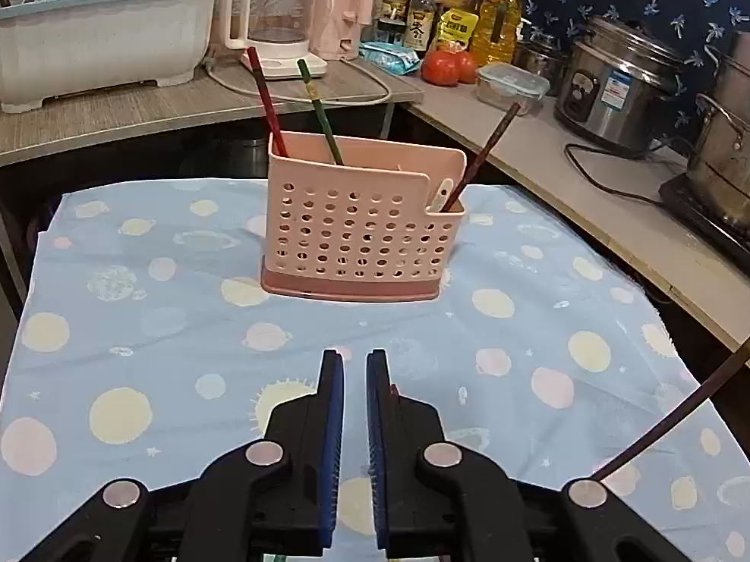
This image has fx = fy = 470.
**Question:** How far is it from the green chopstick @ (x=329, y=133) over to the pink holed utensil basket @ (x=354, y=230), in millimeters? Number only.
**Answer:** 93

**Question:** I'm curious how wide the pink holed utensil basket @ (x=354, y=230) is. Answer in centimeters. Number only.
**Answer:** 18.0

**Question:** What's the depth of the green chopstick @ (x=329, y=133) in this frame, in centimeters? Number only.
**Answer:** 42.8

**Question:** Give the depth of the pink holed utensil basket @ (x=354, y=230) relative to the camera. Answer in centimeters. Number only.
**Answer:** 42.4

